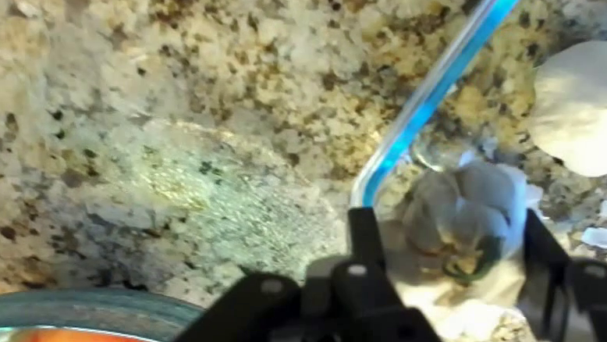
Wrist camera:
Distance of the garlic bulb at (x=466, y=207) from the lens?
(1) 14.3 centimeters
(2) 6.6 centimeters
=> (1) 14.3 centimeters
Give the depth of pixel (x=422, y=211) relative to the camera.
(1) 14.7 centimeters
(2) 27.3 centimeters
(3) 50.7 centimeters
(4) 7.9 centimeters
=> (1) 14.7 centimeters
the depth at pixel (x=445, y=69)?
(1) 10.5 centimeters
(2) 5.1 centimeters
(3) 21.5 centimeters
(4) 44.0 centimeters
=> (3) 21.5 centimeters
